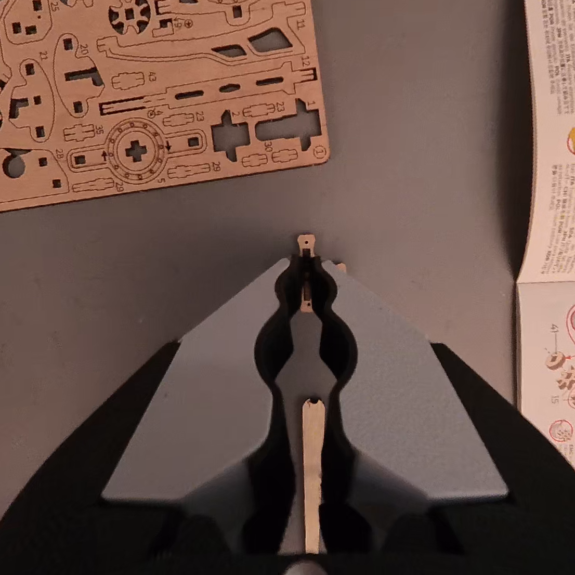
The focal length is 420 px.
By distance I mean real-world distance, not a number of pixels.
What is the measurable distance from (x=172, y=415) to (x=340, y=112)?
128 mm

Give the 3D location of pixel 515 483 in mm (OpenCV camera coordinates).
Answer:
(36, 31, 63)

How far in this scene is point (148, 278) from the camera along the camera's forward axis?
170mm

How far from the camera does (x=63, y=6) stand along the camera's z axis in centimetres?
16.8

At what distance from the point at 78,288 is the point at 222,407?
119 millimetres

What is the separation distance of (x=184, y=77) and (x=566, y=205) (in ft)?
0.476

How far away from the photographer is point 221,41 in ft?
0.530

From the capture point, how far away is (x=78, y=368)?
17.4cm

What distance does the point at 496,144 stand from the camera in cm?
15.3

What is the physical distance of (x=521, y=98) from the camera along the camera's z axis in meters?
0.151

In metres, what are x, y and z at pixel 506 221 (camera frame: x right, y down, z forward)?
(0.083, -0.025, 0.153)

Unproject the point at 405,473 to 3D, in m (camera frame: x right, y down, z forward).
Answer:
(0.019, 0.030, 0.066)

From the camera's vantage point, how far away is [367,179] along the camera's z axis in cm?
15.9

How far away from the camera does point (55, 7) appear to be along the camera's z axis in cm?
16.8

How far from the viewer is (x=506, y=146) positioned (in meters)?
0.152

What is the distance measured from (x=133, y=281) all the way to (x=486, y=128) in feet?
0.483
